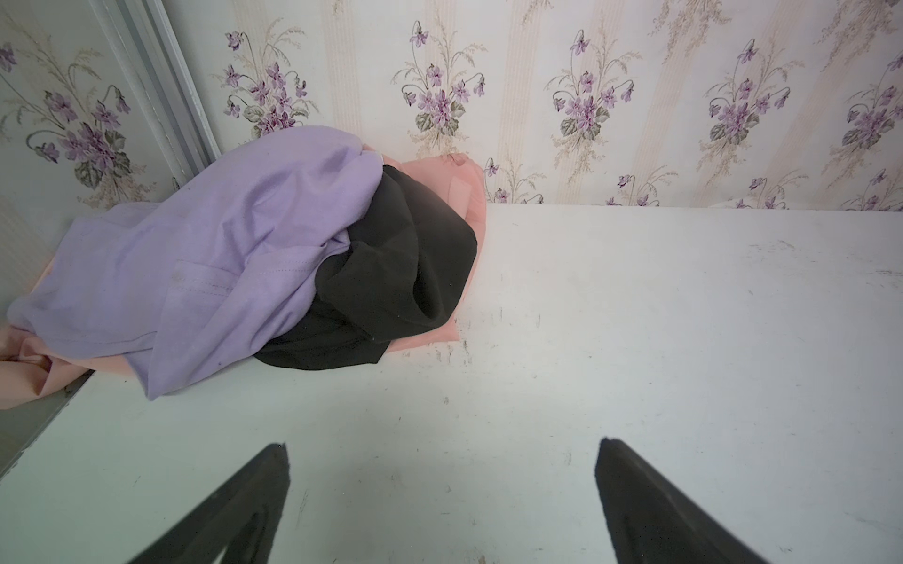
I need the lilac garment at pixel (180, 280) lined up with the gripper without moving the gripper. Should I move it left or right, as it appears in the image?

Right

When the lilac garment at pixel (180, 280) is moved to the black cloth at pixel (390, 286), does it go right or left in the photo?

Right

